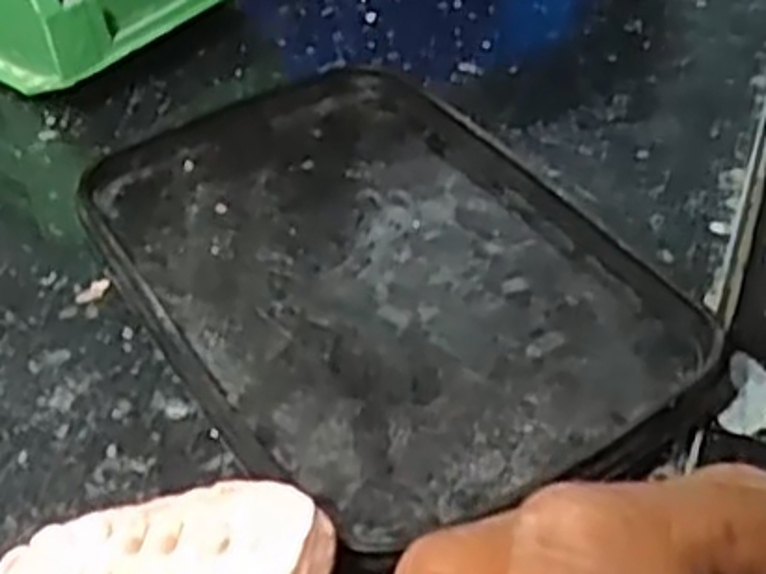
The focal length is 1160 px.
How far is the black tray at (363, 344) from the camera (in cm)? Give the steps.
Opposite edges: (166, 128), (600, 478)
Real size: about 15.9 cm
Size in the image = sqrt((600 - 166)^2 + (478 - 128)^2) = 558 px
Distance = focal length * real size / size in the image = 1160 * 15.9 / 558 = 33.1 cm
